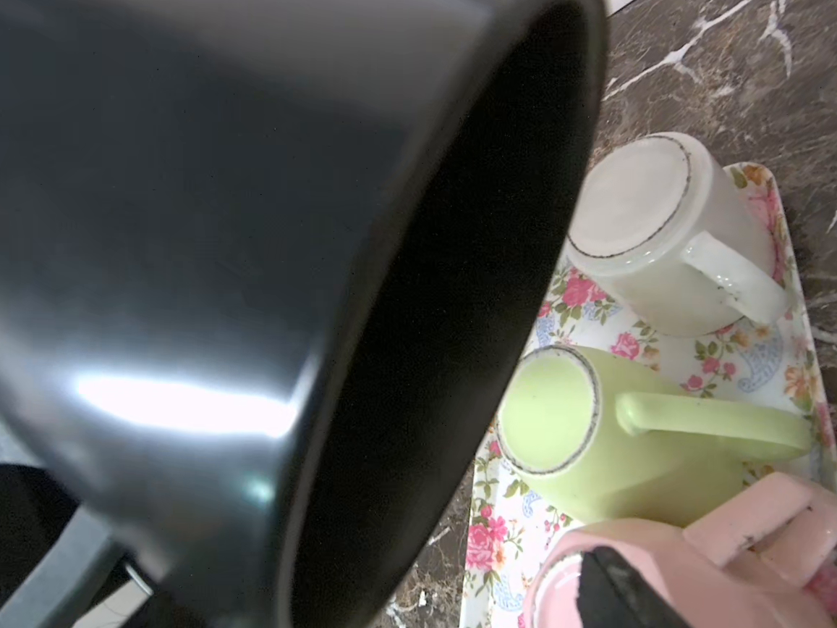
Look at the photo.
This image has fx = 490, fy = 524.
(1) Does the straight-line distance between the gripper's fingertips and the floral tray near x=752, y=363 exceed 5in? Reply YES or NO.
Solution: YES
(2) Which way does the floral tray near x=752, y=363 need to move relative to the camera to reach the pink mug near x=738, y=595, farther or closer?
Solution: closer
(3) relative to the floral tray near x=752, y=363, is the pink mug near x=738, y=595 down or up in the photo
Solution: down
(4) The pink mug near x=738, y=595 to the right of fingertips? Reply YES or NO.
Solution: YES
